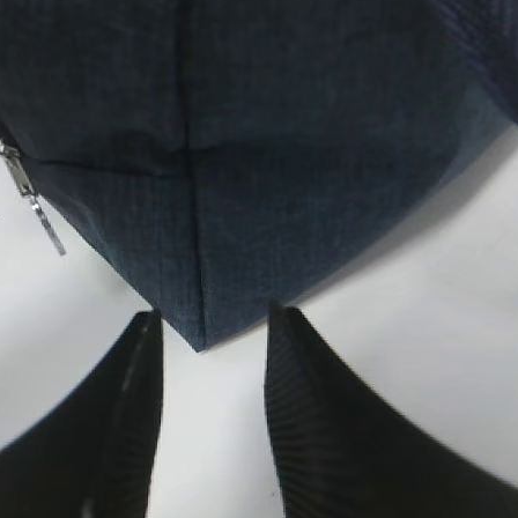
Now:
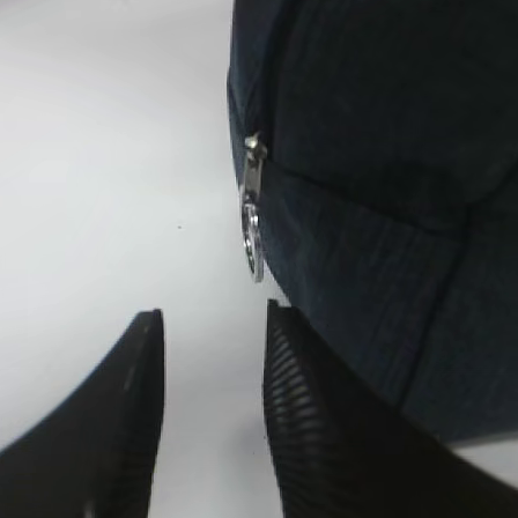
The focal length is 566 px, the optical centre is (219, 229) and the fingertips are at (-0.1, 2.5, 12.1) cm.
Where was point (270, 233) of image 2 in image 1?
[64, 210]
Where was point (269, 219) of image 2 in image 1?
[55, 199]
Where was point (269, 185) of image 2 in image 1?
[37, 175]
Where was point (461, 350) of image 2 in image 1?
[227, 257]
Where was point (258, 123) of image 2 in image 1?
out of view
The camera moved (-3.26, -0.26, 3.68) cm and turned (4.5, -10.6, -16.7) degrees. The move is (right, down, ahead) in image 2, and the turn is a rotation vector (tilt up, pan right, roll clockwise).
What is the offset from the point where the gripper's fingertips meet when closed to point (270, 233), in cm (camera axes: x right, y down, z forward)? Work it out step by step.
Match in image 1: (64, 210)
Lens distortion: small
Without the rotation = (64, 210) rotated by (-4.5, 10.6, 16.7) degrees = (176, 226)
Shift in x = 176 - 270 = -94 px
Pixels from centre = 176 - 219 = -43 px
Depth = (focal length * move right - pixels from centre * move ahead) / shift = (566 * (-3.26) - (-43) * 3.68) / (-94) = (-1845.16 - (-158.24)) / (-94) = -1686.92 / (-94) = 17.9 cm
Right of the camera = (x - centre x) * depth / focal length = (270 - 219) * 17.9 / 566 = 1.6 cm
Down from the camera = (y - centre y) * depth / focal length = (233 - 229) * 17.9 / 566 = 0.1 cm
From the fingertips = (right, down, depth) - fingertips = (1.6, 0.1, 17.9) - (-0.1, 2.5, 12.1) = (1.7, -2.4, 5.8) cm
Between the fingers? no
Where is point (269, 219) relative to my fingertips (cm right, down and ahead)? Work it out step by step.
Match in image 1: (55, 199)
Lens distortion: small
Without the rotation = (55, 199) rotated by (-4.5, 10.6, 16.7) degrees = (171, 214)
Shift in x = 171 - 269 = -98 px
Pixels from centre = 171 - 219 = -48 px
Depth = (focal length * move right - pixels from centre * move ahead) / shift = (566 * (-3.26) - (-48) * 3.68) / (-98) = (-1845.16 - (-176.64)) / (-98) = -1668.52 / (-98) = 17.0 cm
Right of the camera = (x - centre x) * depth / focal length = (269 - 219) * 17.0 / 566 = 1.5 cm
Down from the camera = (y - centre y) * depth / focal length = (219 - 229) * 17.0 / 566 = -0.3 cm
From the fingertips = (right, down, depth) - fingertips = (1.5, -0.3, 17.0) - (-0.1, 2.5, 12.1) = (1.6, -2.8, 4.9) cm
Between the fingers? no
